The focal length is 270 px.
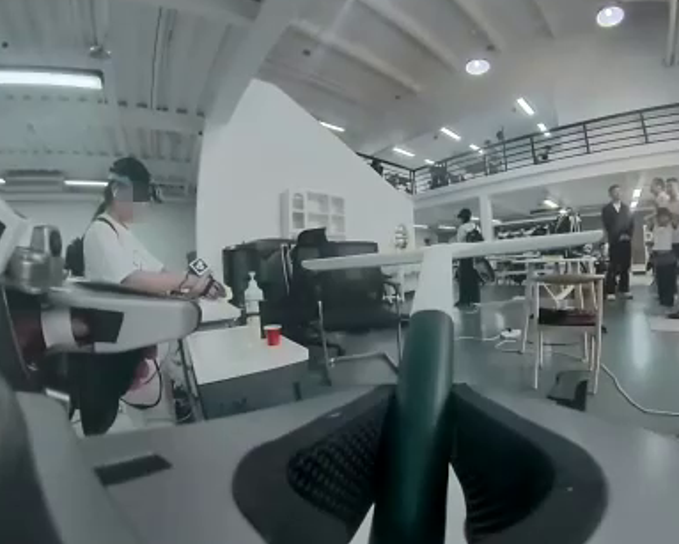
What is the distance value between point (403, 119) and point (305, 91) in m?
3.063

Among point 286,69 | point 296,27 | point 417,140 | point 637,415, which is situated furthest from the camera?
point 417,140

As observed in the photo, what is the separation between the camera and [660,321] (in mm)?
1387

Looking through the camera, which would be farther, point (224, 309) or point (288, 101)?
point (288, 101)

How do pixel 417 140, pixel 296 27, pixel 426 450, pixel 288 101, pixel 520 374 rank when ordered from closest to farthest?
1. pixel 426 450
2. pixel 520 374
3. pixel 288 101
4. pixel 296 27
5. pixel 417 140

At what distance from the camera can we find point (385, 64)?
5.976 metres

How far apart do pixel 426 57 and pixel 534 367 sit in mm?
7642

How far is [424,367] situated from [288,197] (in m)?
4.017

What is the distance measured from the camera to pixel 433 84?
20.582ft

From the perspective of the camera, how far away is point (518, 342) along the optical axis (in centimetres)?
194.9

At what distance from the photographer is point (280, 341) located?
1.234 m

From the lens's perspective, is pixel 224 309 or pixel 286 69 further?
pixel 286 69

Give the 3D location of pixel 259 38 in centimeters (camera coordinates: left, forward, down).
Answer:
(67.4, 153.5, -157.2)

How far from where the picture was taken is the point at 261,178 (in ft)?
11.971

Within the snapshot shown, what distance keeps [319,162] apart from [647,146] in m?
5.968

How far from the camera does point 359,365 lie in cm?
213.1

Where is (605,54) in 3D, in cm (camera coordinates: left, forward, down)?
(-495.2, 253.3, -451.1)

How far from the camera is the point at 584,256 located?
1418mm

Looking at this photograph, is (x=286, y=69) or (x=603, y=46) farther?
(x=286, y=69)

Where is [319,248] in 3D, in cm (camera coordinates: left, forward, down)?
(16.0, 220.9, -18.4)

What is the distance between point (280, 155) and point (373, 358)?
124.46 inches

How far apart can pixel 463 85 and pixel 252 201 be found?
615.4 cm

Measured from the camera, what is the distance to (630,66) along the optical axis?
220.7 centimetres
